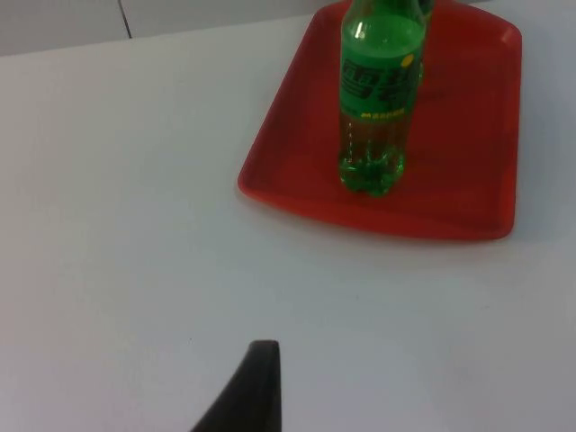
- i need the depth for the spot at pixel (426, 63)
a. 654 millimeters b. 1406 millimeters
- a
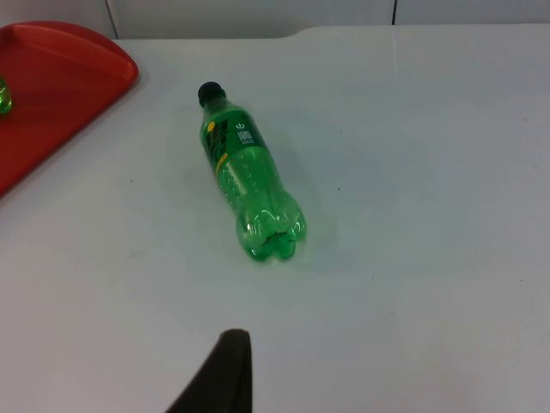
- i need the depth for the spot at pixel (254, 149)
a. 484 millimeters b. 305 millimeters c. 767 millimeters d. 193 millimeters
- a
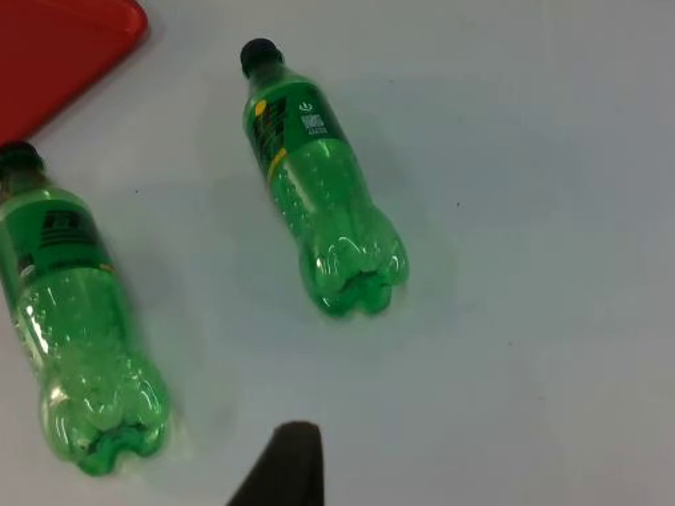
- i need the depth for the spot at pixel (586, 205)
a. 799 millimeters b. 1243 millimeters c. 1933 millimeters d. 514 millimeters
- d
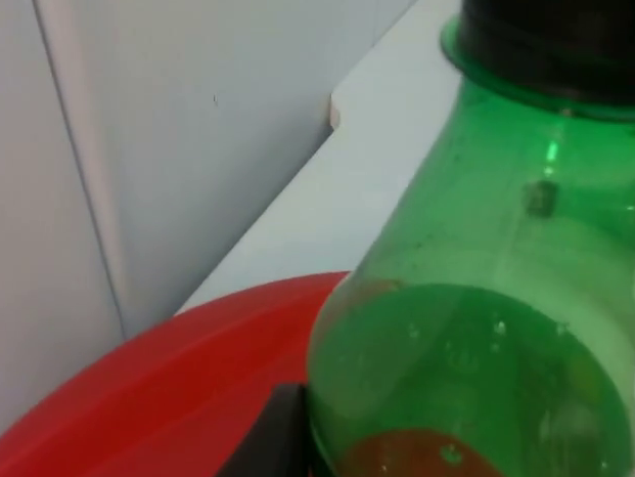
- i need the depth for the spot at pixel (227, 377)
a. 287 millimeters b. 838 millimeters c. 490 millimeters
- a
